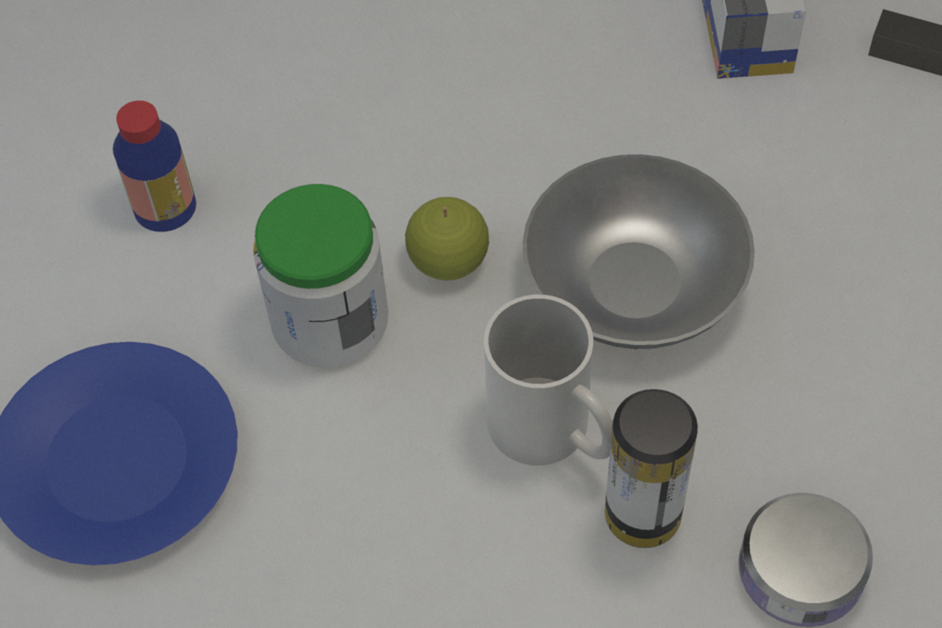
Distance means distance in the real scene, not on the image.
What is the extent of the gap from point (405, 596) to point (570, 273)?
0.923 feet

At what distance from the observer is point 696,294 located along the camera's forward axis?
1.23 m

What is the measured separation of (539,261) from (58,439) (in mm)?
371

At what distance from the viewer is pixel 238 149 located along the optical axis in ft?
4.35

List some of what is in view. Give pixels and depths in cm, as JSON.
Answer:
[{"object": "can", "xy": [649, 467], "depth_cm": 102.7}, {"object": "plate", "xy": [114, 453], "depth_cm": 117.9}]

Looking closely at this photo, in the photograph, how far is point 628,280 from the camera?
4.084ft

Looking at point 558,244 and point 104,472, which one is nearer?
point 104,472

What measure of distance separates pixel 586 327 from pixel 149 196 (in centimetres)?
36.4

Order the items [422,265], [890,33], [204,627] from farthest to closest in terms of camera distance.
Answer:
[890,33] → [422,265] → [204,627]

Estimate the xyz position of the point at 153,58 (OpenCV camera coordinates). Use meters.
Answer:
(-0.264, -0.213, 1.380)

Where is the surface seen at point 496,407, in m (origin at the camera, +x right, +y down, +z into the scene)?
(0.017, 0.064, 1.127)

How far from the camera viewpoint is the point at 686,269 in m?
1.25

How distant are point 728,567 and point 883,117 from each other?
416mm

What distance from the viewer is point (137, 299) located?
4.110 ft

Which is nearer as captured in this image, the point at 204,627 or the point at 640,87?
the point at 204,627

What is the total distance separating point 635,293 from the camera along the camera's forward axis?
4.063 ft

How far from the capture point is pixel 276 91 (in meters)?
1.36

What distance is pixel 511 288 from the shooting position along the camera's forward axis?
4.097 ft
